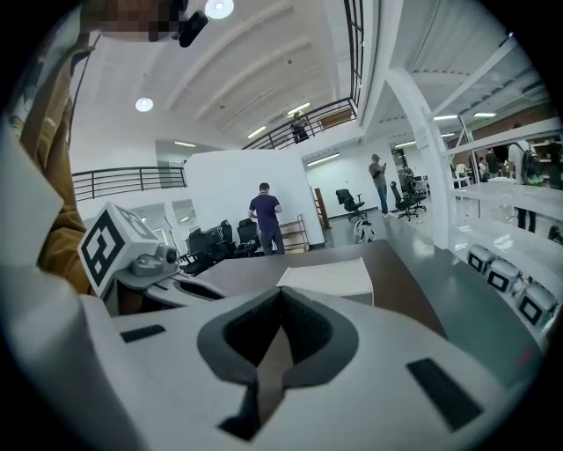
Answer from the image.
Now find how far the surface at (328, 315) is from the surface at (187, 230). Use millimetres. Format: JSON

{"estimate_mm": 10164}

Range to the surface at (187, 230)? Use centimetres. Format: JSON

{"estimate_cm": 791.8}

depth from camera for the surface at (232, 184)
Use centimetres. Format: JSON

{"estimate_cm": 341.7}

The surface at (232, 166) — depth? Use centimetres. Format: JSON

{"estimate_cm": 329.0}

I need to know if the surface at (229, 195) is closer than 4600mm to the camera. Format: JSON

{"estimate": true}

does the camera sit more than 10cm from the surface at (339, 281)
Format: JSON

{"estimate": true}

